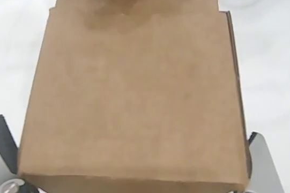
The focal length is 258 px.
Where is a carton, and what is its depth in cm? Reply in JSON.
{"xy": [135, 93], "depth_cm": 9.5}
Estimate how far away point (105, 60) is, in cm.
10.3
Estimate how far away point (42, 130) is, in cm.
8.7
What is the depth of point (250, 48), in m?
0.210
